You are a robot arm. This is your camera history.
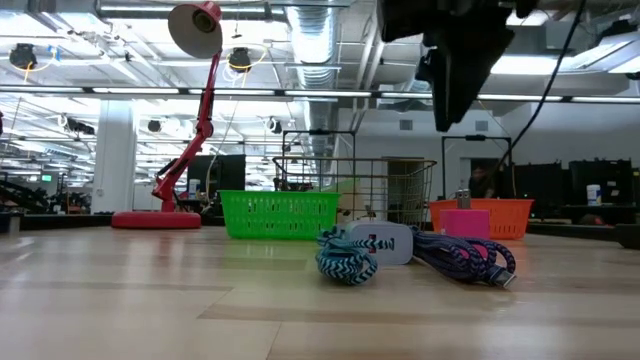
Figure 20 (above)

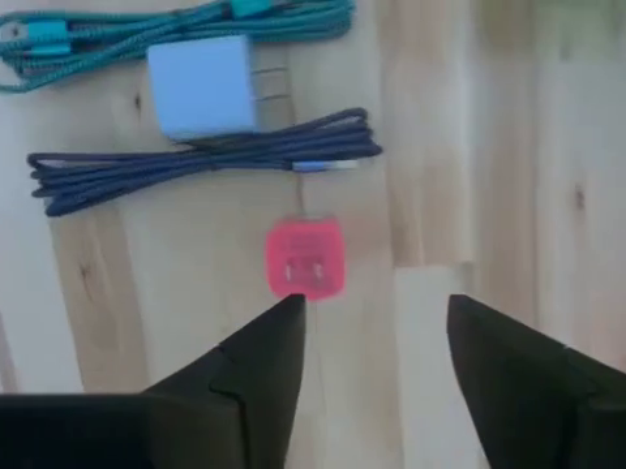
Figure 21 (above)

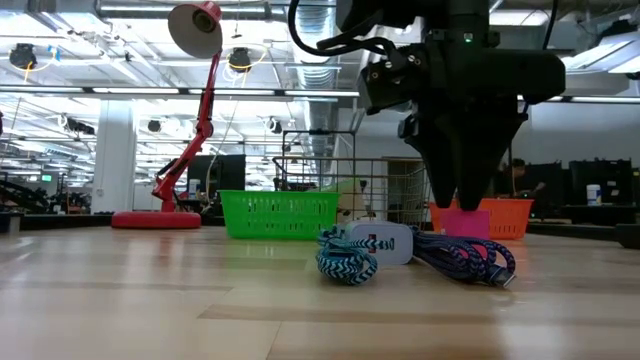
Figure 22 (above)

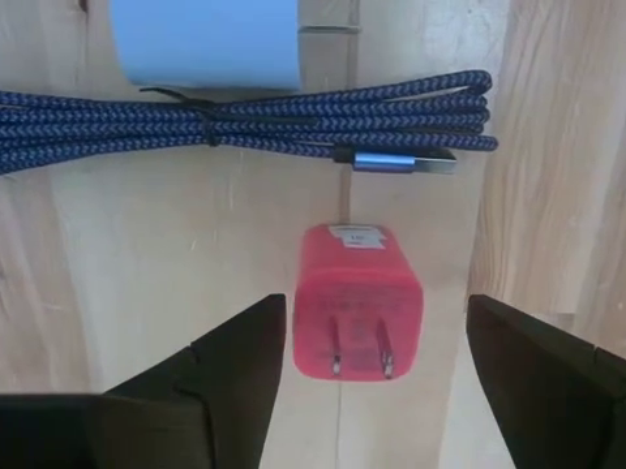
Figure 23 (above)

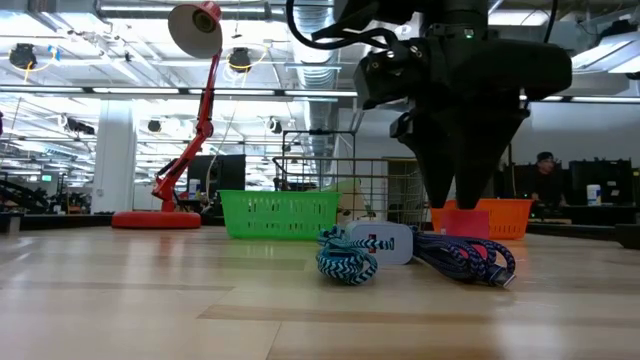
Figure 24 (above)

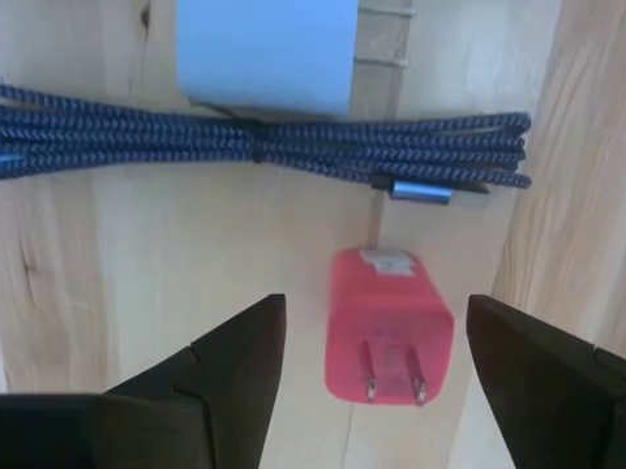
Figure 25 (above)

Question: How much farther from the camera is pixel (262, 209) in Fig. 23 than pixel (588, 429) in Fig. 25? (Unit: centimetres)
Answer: 8.1

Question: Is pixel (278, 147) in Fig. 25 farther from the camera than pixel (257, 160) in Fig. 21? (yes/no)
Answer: no

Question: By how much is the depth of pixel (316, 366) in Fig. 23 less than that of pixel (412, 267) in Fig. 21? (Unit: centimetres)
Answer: 11.0

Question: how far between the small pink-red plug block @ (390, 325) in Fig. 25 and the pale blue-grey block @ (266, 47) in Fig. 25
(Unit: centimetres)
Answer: 7.7

